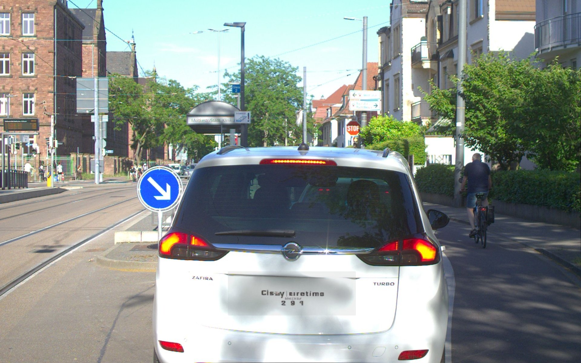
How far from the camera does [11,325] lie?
32.1ft

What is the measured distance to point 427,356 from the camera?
19.0 feet

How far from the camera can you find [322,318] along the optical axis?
19.0 ft

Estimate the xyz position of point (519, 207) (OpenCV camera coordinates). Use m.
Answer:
(6.50, 0.81, 29.15)

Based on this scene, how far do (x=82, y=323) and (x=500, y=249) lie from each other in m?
11.2

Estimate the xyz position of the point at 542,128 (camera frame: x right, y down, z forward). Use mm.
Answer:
(6882, -1321, 28078)

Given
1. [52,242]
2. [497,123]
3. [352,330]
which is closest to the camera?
[352,330]

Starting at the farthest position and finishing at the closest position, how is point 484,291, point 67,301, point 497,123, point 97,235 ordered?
point 497,123 > point 97,235 > point 484,291 > point 67,301

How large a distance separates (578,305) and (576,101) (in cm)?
1695

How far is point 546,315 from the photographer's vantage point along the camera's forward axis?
11101 mm

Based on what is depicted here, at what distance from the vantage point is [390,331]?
580 cm

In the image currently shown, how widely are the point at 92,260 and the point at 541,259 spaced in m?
7.44

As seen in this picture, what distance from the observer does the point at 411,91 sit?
6703 centimetres

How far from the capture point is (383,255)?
19.0 ft

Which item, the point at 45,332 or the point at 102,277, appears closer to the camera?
the point at 45,332

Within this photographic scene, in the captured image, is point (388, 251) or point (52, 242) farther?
point (52, 242)

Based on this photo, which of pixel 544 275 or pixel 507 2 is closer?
pixel 544 275

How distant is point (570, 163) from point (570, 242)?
8.94 metres

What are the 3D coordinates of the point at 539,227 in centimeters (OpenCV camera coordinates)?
(599, 117, 2472)

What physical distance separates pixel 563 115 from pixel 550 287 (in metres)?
15.6

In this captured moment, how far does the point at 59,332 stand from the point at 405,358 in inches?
178

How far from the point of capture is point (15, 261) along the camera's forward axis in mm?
16083

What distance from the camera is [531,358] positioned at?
858 centimetres
